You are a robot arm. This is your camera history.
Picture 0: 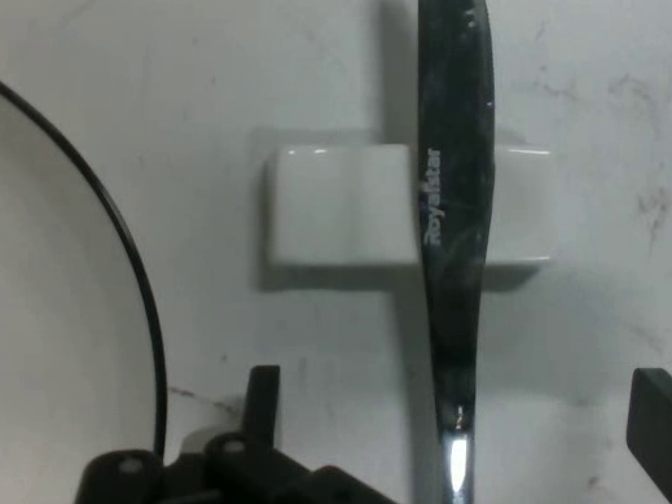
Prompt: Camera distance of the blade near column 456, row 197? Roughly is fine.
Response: About 19 cm

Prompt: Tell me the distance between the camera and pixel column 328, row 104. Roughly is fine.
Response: About 21 cm

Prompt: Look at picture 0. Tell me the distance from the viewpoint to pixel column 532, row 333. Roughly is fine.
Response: About 21 cm

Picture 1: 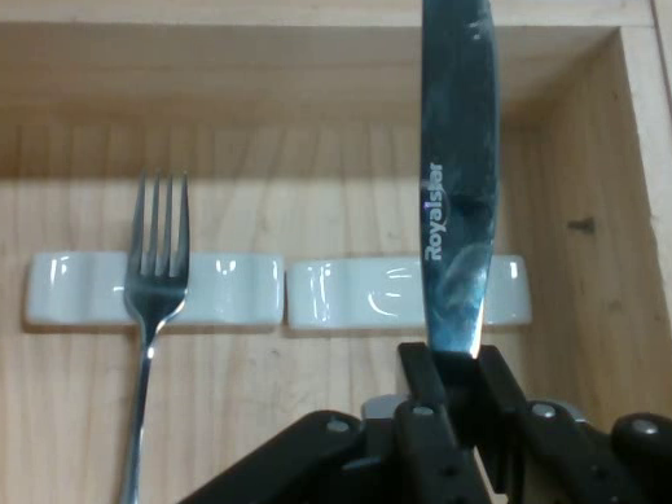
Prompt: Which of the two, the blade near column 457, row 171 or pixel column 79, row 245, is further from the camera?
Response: Pixel column 79, row 245

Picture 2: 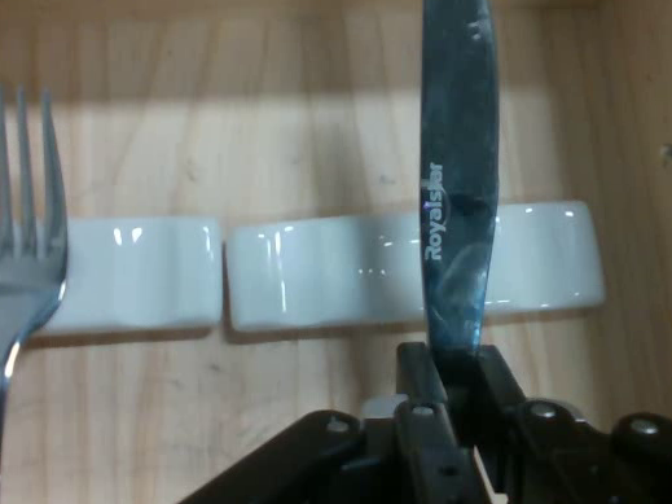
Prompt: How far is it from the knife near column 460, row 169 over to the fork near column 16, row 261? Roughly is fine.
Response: About 13 cm

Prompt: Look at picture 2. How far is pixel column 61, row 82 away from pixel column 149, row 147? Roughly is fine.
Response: About 4 cm

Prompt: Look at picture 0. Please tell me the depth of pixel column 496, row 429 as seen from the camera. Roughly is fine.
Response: About 21 cm

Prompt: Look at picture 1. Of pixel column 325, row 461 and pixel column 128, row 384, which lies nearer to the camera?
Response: Pixel column 325, row 461

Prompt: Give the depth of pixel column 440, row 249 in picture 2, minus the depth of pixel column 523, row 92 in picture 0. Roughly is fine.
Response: -3 cm

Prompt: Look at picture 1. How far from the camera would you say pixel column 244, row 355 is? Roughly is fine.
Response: About 37 cm

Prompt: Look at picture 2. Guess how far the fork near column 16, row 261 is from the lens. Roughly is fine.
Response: About 23 cm

